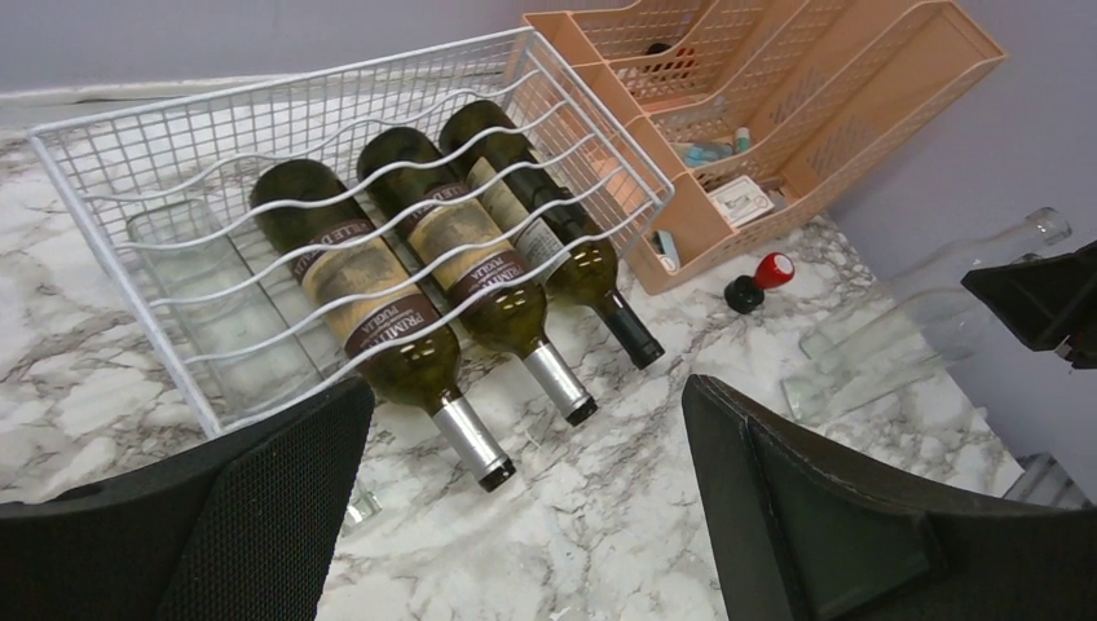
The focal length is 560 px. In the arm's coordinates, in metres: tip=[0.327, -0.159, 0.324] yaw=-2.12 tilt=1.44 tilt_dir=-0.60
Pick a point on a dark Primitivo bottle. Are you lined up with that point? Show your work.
Dark Primitivo bottle: pixel (505, 317)
Where the gripper would land, going straight down: (384, 563)
Offset right in the image ≈ 0.058 m
Offset up in the image ≈ 0.173 m
Image right, in the arm's axes = (cos(yaw), sin(yaw)) = (cos(-2.12), sin(-2.12)) = (-0.522, -0.853)
Image up, in the arm's axes = (-sin(yaw), cos(yaw)) = (0.853, -0.522)
Move = offset right * image right + offset up * image up = 0.058 * (-0.522, -0.853) + 0.173 * (0.853, -0.522) = (0.117, -0.140) m
New position = tip + move = (0.327, -0.159) + (0.117, -0.140) = (0.444, -0.299) m
Distance to move = sqrt(0.117^2 + (-0.140)^2) = 0.182 m
Lined up (within 0.02 m)? 0.182 >= 0.02, so no
